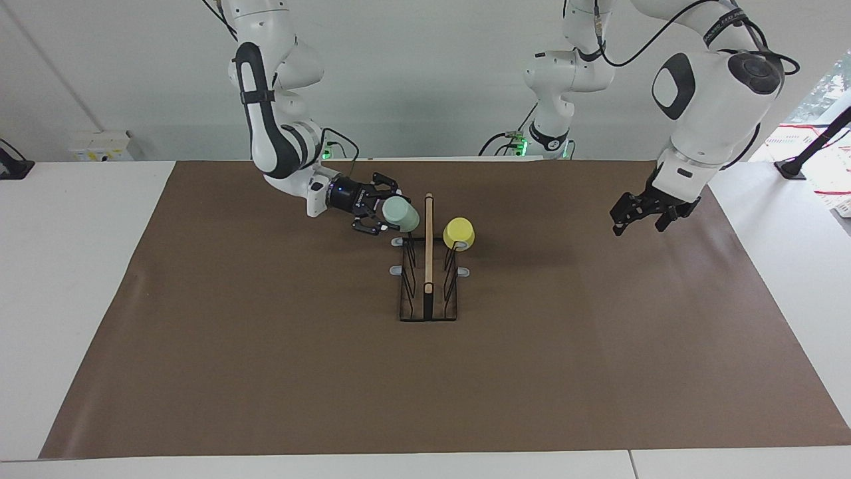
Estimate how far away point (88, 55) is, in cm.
155.4
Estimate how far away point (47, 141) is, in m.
1.857
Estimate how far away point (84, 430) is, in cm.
79.1
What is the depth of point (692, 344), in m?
0.922
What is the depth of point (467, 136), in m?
1.968
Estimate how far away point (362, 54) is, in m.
1.613
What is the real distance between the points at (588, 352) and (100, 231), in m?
1.254
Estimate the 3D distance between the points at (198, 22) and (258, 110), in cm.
101.5
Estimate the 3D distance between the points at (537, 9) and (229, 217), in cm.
128.5
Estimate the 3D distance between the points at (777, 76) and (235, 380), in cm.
104.9
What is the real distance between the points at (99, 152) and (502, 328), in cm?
198.2
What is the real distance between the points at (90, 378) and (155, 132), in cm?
137.7
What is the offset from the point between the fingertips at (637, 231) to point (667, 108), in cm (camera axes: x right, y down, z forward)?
-4.3, -18.6, -17.3
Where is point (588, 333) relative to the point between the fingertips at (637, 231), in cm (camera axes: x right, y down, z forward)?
-4.7, 23.1, 12.2
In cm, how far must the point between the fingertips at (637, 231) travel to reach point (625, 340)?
27.1
